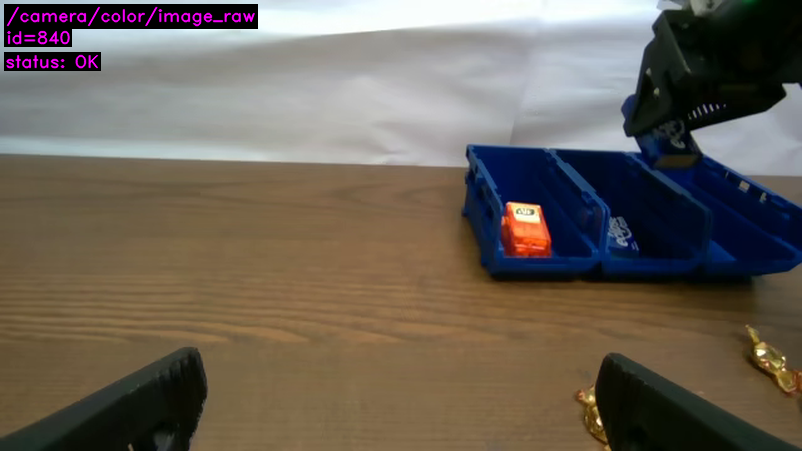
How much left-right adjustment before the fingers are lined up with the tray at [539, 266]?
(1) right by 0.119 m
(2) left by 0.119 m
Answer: (1) right by 0.119 m
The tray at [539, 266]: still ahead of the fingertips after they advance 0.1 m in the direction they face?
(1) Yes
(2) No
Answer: (1) Yes
